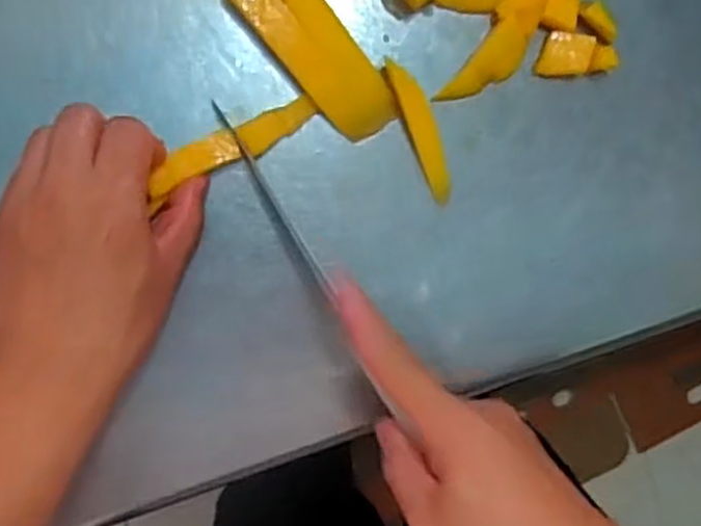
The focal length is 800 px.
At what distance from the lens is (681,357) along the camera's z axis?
133.2 cm

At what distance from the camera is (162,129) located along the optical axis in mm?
383

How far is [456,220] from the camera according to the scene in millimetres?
408

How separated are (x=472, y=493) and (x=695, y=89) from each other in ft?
0.833

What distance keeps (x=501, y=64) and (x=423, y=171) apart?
6.5cm

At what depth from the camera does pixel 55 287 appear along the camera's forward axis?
1.006 feet

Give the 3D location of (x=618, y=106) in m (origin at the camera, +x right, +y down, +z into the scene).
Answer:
(0.139, -0.081, 0.417)

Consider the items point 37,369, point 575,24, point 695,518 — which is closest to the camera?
point 37,369

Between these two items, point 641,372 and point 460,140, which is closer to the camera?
point 460,140

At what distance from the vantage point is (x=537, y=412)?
125.3cm

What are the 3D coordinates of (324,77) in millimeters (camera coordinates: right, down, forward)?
(-12, -88, 382)

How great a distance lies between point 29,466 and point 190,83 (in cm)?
18.9

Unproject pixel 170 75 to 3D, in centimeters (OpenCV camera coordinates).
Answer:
(-8.6, -9.0, 38.4)

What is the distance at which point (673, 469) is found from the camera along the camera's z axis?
1.329 meters

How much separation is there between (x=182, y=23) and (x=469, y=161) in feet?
0.514

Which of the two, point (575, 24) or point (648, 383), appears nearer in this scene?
point (575, 24)

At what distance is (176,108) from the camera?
0.383m

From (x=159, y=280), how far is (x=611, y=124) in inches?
9.60

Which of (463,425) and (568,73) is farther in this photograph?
(568,73)

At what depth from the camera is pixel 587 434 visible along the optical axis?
1.314m

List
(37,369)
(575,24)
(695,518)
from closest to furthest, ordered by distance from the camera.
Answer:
1. (37,369)
2. (575,24)
3. (695,518)

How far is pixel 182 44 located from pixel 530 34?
17.1 centimetres

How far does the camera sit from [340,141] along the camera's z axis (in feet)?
1.300
